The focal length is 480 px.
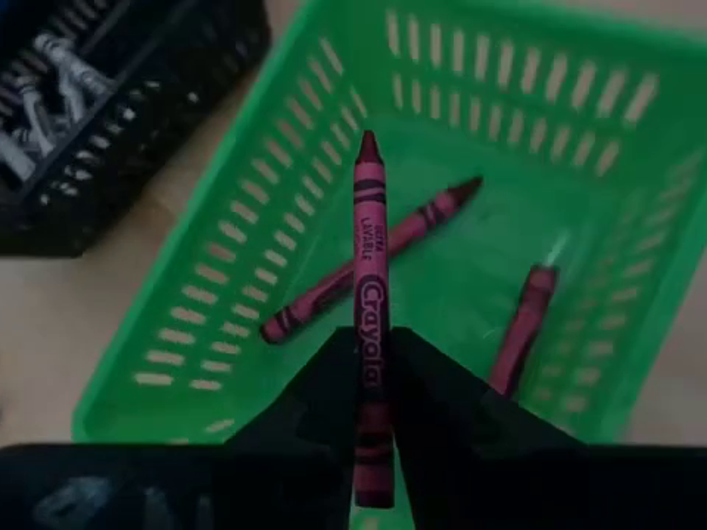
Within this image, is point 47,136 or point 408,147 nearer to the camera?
point 408,147

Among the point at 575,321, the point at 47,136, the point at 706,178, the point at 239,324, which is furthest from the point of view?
the point at 47,136

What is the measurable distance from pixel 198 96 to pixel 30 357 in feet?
0.432

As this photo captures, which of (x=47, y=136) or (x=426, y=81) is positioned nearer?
(x=426, y=81)

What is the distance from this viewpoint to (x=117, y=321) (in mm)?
191

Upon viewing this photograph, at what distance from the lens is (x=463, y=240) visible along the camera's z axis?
0.537 ft

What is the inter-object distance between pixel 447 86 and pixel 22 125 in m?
0.193

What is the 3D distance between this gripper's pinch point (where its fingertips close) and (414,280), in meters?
0.059

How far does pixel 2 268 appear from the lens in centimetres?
21.2

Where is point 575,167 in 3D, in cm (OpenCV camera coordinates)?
(7.0, -3.1, 15.4)

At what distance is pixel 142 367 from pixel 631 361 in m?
0.118

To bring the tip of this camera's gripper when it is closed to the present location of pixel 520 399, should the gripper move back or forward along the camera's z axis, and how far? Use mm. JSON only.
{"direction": "forward", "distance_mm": 34}

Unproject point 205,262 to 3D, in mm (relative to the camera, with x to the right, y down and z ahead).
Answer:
(-42, -1, 135)

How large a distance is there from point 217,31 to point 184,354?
114 millimetres

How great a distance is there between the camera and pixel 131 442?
0.410 feet

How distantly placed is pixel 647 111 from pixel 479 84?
0.046 metres

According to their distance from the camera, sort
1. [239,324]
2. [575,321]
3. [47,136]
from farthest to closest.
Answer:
[47,136] → [239,324] → [575,321]

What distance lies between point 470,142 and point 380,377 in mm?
107

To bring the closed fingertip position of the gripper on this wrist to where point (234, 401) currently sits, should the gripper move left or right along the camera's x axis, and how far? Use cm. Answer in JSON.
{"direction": "left", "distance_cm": 4.6}

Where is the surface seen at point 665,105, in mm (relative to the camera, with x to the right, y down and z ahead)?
(75, -39, 118)

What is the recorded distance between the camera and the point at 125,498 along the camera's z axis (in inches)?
1.33

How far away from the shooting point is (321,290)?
16.1 cm

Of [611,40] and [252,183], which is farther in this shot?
[252,183]

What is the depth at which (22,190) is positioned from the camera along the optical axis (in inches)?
5.98

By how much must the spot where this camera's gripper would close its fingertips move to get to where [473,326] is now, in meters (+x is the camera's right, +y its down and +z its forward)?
(0.034, 0.000, 0.047)

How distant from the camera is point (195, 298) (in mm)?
137

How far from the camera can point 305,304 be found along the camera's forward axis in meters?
0.162
